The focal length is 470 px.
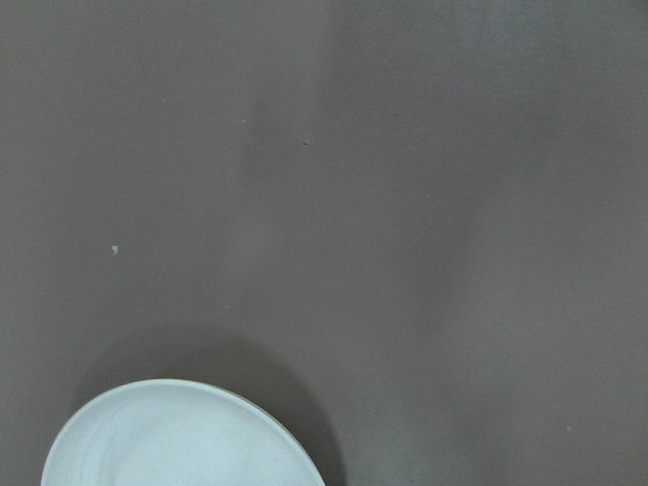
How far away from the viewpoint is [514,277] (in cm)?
25.9

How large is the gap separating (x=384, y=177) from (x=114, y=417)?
22.4 cm

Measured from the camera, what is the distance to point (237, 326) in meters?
0.292

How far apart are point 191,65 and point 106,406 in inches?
8.46

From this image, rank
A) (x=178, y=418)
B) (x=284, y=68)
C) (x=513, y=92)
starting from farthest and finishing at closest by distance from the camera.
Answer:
(x=178, y=418) > (x=284, y=68) > (x=513, y=92)

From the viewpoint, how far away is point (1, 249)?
318mm

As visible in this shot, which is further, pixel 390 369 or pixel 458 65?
pixel 390 369

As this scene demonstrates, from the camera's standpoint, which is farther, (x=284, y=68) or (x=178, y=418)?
(x=178, y=418)

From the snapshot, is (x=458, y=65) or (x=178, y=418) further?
(x=178, y=418)

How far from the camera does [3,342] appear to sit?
1.071ft

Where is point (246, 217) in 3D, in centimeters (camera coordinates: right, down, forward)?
(-4.8, -1.5, 28.3)

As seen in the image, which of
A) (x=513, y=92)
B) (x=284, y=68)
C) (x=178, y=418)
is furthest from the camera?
(x=178, y=418)

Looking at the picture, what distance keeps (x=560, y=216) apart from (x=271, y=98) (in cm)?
17.3

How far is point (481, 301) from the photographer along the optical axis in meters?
0.263

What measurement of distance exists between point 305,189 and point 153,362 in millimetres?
152

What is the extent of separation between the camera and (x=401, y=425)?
28.0 centimetres

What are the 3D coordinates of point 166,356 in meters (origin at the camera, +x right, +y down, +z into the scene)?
(-0.103, 0.075, 0.304)

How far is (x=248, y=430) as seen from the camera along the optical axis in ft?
0.925

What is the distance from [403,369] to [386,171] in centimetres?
11.6

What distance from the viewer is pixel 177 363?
30.3 centimetres

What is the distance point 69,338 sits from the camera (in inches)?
12.44

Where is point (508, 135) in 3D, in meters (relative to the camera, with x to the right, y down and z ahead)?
(0.099, -0.057, 0.251)

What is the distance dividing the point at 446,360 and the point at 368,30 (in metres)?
0.192
